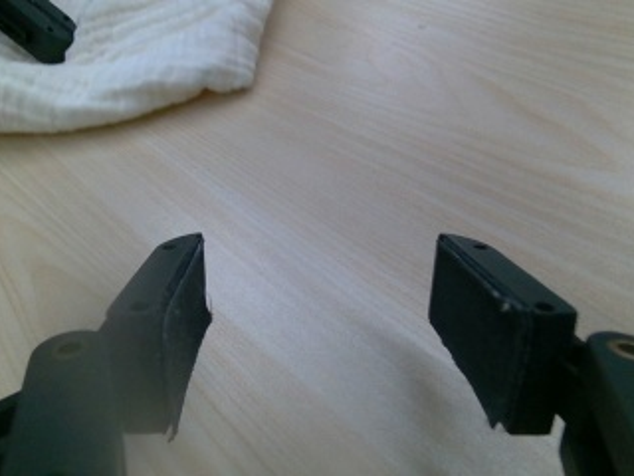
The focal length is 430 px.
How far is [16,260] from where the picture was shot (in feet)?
0.536

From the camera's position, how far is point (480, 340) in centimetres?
8.3

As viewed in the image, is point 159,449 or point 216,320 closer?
point 159,449

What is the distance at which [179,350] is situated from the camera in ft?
0.243

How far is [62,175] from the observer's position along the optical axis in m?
0.188

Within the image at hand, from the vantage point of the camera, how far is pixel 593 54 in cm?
19.8

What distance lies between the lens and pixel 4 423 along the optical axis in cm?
5.8

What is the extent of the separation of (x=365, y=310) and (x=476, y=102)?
0.353ft

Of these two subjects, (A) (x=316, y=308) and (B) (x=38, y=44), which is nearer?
(A) (x=316, y=308)

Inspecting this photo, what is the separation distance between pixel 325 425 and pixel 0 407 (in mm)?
85

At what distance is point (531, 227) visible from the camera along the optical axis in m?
0.153

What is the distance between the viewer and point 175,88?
203 mm

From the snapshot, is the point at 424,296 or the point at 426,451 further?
the point at 424,296

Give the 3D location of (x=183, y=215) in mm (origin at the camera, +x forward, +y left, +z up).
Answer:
(168, 54, 9)

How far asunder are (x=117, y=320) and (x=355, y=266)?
9.6 centimetres

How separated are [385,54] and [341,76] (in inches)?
1.00

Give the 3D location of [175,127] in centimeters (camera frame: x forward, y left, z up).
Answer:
(19.7, 6.7, 5.2)
